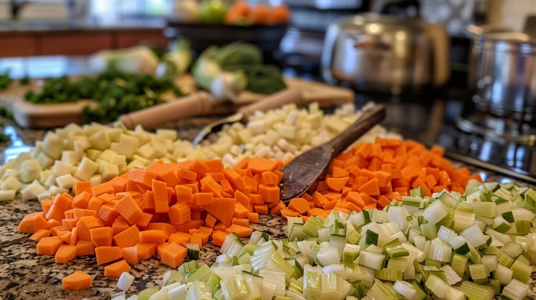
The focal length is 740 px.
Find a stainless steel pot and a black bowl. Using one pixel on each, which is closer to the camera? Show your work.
Stainless steel pot: at (386, 54), depth: about 131.1 cm
Black bowl: at (226, 35), depth: about 158.1 cm
Depths: 131.1 < 158.1
Answer: stainless steel pot
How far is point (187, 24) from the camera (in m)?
1.60
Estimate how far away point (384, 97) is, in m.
1.40
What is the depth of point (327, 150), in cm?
96.0
